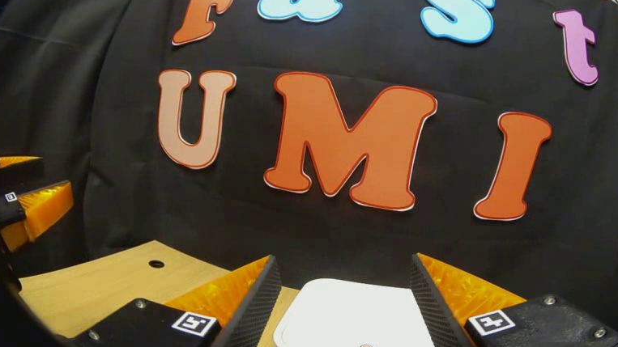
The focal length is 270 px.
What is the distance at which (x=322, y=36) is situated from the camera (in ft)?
1.651

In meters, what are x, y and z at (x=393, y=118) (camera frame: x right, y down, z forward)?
(0.168, -0.124, 0.488)

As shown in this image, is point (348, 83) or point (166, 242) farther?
point (166, 242)

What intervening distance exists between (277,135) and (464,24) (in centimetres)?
52.1

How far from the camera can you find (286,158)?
0.560 metres

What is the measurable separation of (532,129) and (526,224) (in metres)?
0.262

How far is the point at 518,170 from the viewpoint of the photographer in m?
0.436

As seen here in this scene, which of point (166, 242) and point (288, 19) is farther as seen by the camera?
point (166, 242)

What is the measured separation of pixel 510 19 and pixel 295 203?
0.733 m

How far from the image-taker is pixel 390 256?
0.548 metres

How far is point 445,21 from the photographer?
42.1 cm

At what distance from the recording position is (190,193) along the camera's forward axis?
651 millimetres

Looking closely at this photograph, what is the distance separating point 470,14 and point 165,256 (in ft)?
3.676

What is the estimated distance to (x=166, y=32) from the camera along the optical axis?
0.614m

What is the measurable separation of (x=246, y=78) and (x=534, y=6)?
797mm

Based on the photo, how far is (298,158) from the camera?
551mm

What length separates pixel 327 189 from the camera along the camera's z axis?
0.548 metres

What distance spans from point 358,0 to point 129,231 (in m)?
1.057

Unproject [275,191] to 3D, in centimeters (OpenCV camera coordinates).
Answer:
(-7.6, 4.7, 58.7)

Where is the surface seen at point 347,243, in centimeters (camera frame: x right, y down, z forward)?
(8.3, 18.4, 56.8)
